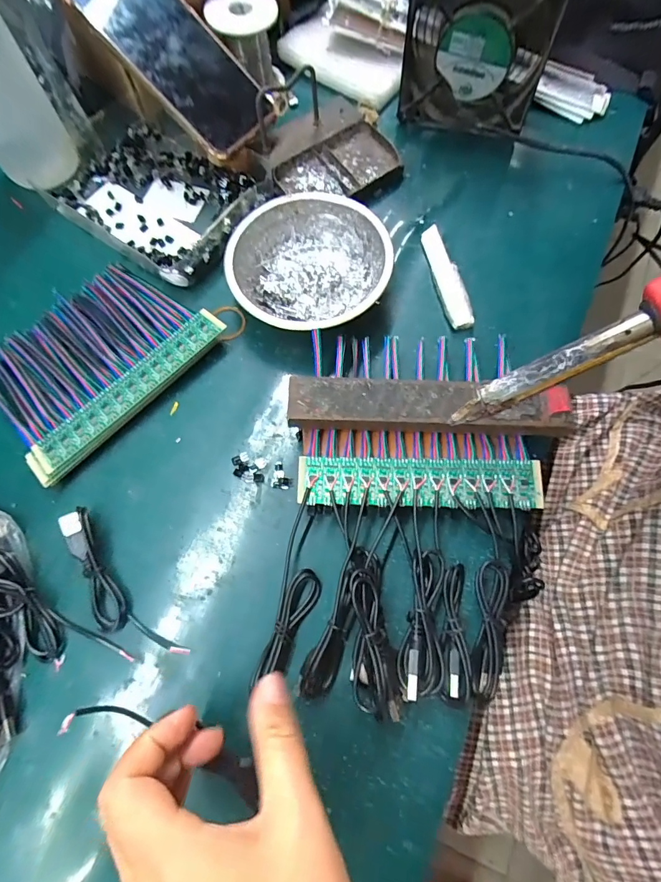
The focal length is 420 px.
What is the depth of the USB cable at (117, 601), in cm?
27.8
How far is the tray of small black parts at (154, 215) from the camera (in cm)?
40.0
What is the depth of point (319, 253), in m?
0.326
